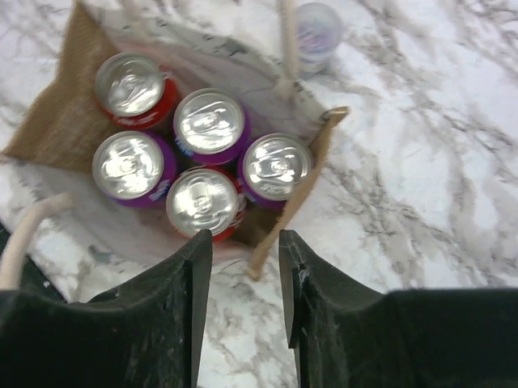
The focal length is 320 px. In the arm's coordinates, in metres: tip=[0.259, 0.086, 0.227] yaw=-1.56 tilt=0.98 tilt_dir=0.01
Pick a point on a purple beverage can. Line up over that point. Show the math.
Purple beverage can: at (276, 162)
Spot straight below the gripper: (250, 230)
Error right in the image ≈ 0.022 m
Error up in the image ≈ 0.055 m
Image right, in the arm's axes = (cos(yaw), sin(yaw)) = (cos(-1.56), sin(-1.56)) = (0.011, -1.000)
Image up, in the arm's axes = (-sin(yaw), cos(yaw)) = (1.000, 0.011)
Move = error right × image right + error up × image up = 0.022 × (0.011, -1.000) + 0.055 × (1.000, 0.011) = (0.055, -0.021) m
New position = tip + move = (0.259, 0.086) + (0.055, -0.021) = (0.314, 0.065) m
Distance to move = √(0.055² + (-0.021)²) = 0.059 m
Lined up before the move (within 0.02 m)? 0.059 ≥ 0.02, so no
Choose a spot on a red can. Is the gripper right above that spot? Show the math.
Red can: at (135, 93)
Spot straight below the gripper: (250, 230)
Error right in the image ≈ -0.091 m
Error up in the image ≈ 0.111 m
Image right, in the arm's axes = (cos(yaw), sin(yaw)) = (cos(-1.56), sin(-1.56)) = (0.011, -1.000)
Image up, in the arm's axes = (-sin(yaw), cos(yaw)) = (1.000, 0.011)
Move = error right × image right + error up × image up = -0.091 × (0.011, -1.000) + 0.111 × (1.000, 0.011) = (0.110, 0.092) m
New position = tip + move = (0.259, 0.086) + (0.110, 0.092) = (0.369, 0.178) m
Distance to move = √(0.110² + 0.092²) = 0.143 m
Lined up (within 0.02 m)? 0.143 ≥ 0.02, so no
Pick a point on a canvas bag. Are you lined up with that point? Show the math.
Canvas bag: at (63, 128)
Spot straight below the gripper: (250, 230)
Error right in the image ≈ -0.147 m
Error up in the image ≈ 0.082 m
Image right, in the arm's axes = (cos(yaw), sin(yaw)) = (cos(-1.56), sin(-1.56)) = (0.011, -1.000)
Image up, in the arm's axes = (-sin(yaw), cos(yaw)) = (1.000, 0.011)
Move = error right × image right + error up × image up = -0.147 × (0.011, -1.000) + 0.082 × (1.000, 0.011) = (0.080, 0.148) m
New position = tip + move = (0.259, 0.086) + (0.080, 0.148) = (0.339, 0.234) m
Distance to move = √(0.080² + 0.148²) = 0.168 m
Lined up (within 0.02 m)? 0.168 ≥ 0.02, so no
